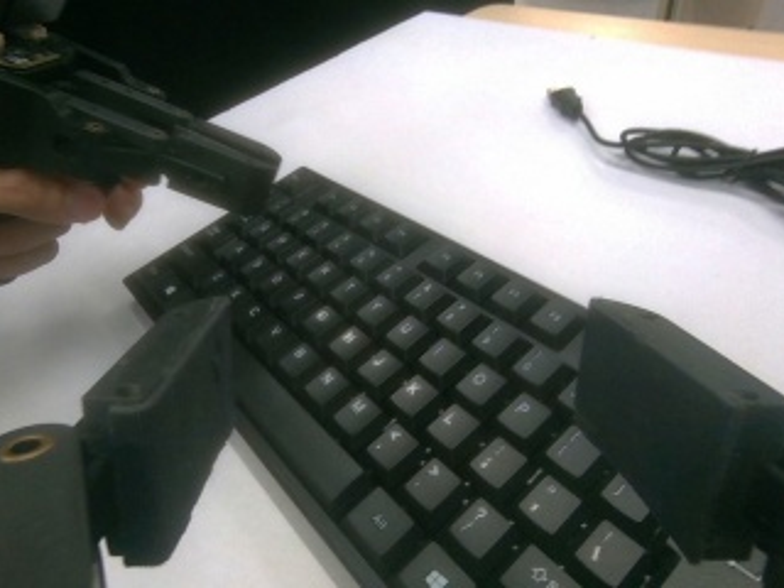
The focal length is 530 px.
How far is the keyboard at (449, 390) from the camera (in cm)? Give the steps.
Actual span: about 12.4 cm
Endpoints: (299, 508), (565, 300)
Span in pixels = sqrt((565 - 299)^2 + (508 - 300)^2) = 338 px
Depth = focal length * actual span / span in pixels = 530 * 12.4 / 338 = 19.4 cm
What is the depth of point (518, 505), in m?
0.15
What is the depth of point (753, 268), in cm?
22.6
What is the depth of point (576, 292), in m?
0.24
